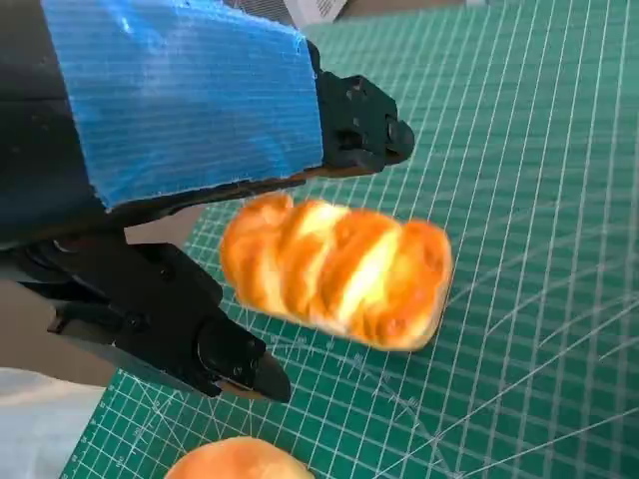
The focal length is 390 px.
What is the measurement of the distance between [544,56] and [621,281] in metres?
0.146

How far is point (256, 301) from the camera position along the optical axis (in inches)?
7.27

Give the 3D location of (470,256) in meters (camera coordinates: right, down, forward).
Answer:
(0.073, 0.007, 0.188)

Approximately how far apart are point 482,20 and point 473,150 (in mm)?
114

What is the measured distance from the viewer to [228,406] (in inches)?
7.81

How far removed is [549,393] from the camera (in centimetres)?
15.0

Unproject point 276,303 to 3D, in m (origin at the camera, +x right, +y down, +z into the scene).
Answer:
(-0.020, 0.029, 0.181)

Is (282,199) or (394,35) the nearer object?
(282,199)

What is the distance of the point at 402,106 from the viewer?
9.99 inches

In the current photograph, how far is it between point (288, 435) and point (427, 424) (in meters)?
0.064

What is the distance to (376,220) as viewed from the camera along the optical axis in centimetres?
17.3

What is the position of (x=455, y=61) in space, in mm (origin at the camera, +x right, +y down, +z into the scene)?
(90, -119, 256)

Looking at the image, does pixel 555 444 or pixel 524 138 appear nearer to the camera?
pixel 555 444

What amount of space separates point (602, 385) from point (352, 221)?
0.115m

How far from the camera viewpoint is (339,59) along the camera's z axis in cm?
30.4

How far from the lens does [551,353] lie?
6.15 inches

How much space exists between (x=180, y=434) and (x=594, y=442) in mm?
183

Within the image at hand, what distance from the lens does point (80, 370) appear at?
0.258 meters

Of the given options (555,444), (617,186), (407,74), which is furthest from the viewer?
(407,74)

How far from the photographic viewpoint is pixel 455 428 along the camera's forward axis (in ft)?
0.513

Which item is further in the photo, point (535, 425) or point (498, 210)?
point (498, 210)

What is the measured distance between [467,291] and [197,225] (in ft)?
0.593

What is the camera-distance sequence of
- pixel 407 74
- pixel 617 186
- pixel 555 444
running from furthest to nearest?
pixel 407 74 > pixel 617 186 > pixel 555 444
